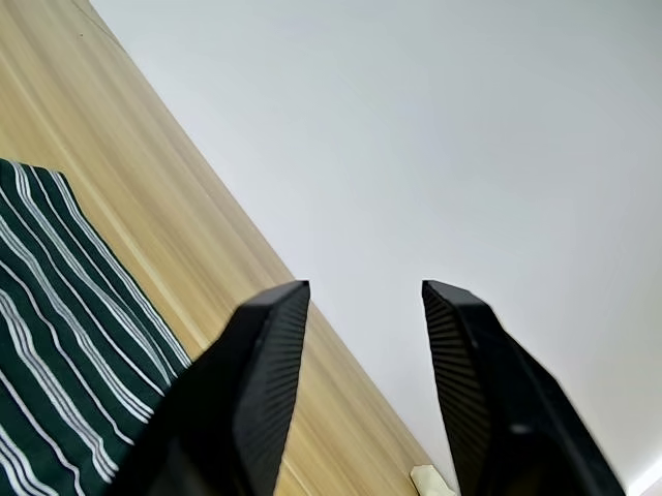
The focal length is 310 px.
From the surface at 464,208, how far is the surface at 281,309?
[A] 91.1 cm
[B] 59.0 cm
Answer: [B]
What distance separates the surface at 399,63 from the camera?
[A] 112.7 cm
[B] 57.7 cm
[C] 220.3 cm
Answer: [B]
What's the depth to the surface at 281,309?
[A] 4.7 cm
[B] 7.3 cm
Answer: [B]
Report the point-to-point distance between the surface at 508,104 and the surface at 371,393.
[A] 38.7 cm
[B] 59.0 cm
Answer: [B]
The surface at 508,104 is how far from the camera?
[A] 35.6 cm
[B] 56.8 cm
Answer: [B]
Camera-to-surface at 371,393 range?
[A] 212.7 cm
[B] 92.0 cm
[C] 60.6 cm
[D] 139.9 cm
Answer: [C]
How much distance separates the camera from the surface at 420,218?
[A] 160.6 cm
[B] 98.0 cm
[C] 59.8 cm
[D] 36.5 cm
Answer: [C]
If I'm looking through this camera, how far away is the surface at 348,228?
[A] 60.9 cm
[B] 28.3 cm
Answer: [A]
